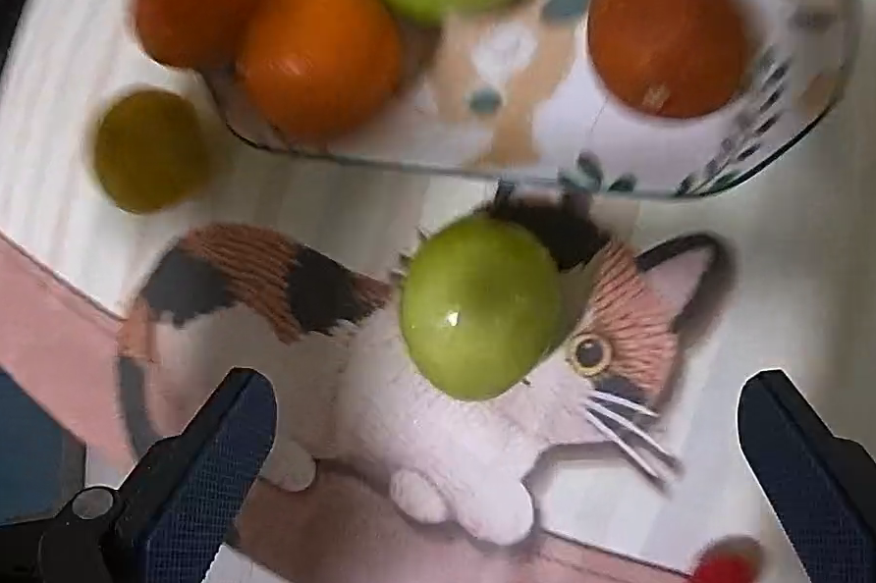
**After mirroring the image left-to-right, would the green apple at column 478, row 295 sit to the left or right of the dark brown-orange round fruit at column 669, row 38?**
right

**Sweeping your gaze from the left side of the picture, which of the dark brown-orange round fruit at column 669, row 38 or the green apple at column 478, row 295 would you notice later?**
the dark brown-orange round fruit

